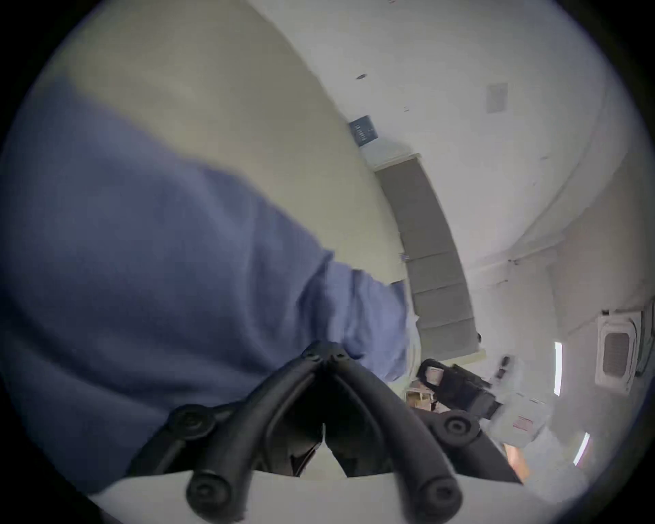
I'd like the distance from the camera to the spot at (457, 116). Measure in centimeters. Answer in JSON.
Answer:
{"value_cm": 74.6}
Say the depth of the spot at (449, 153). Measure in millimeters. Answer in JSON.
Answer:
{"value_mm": 1036}
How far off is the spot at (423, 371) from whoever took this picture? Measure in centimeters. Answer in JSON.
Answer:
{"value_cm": 20.4}
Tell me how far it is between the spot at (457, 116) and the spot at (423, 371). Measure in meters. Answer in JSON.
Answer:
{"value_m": 1.304}
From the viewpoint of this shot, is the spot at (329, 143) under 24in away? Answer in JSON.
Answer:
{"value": true}
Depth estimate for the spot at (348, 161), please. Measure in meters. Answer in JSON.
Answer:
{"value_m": 0.464}
